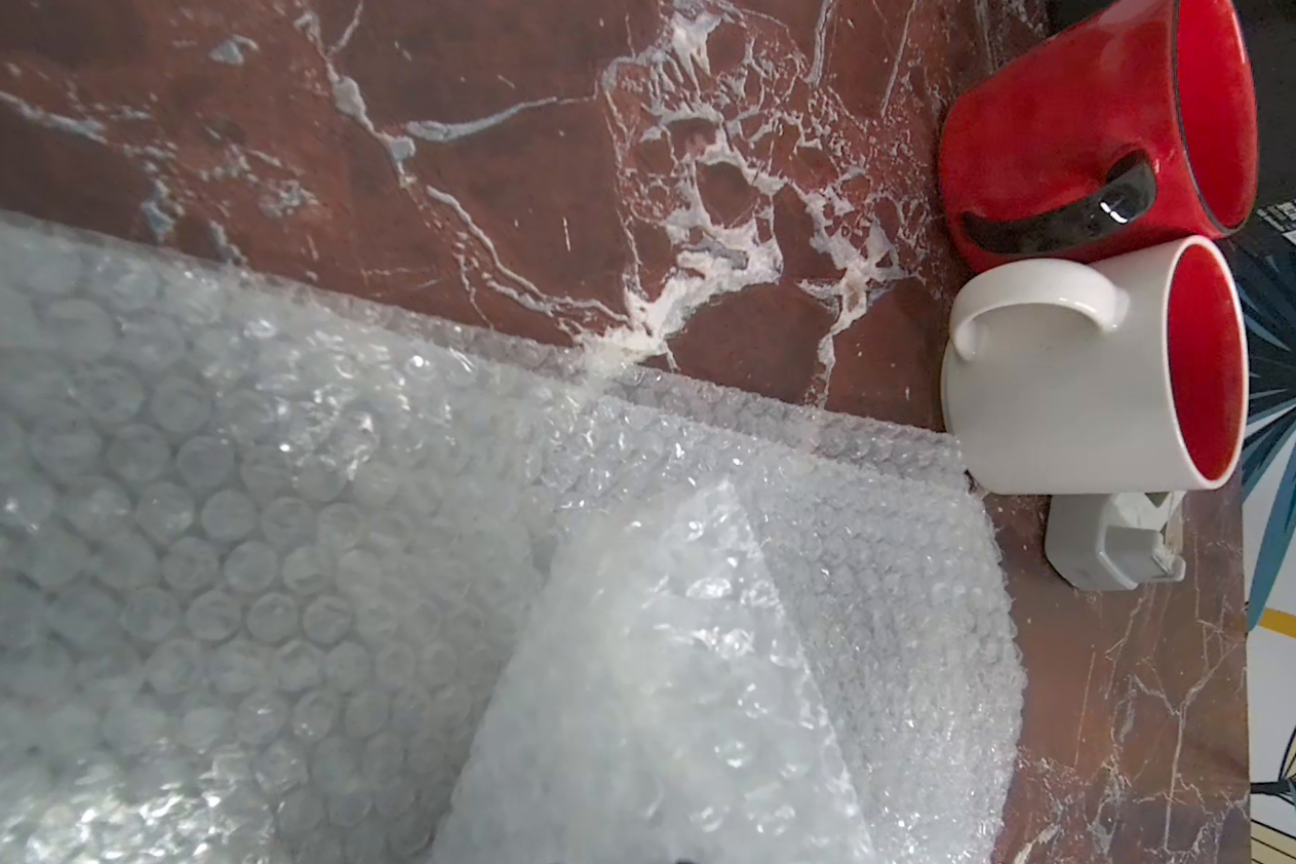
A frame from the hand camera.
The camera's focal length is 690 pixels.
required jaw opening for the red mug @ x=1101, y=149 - 0.08 metres
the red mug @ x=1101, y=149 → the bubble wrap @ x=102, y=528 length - 0.31 metres
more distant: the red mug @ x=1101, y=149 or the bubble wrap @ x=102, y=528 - the red mug
